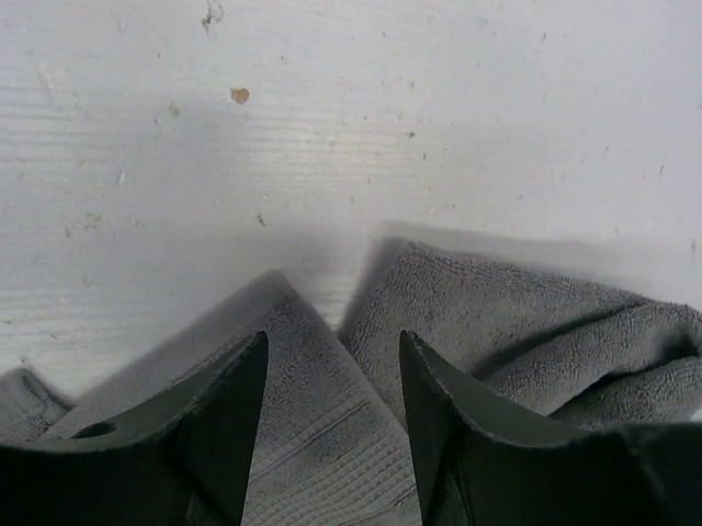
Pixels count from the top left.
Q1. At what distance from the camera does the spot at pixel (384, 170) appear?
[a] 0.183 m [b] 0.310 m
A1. a

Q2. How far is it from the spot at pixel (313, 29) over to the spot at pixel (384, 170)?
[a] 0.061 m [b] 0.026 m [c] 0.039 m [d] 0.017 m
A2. a

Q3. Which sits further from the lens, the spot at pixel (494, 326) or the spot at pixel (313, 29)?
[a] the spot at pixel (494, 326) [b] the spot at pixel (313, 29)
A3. a

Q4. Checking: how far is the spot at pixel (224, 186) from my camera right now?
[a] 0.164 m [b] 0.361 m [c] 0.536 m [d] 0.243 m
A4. a

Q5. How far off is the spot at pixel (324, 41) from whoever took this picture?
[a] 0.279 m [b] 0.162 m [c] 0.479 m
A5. b

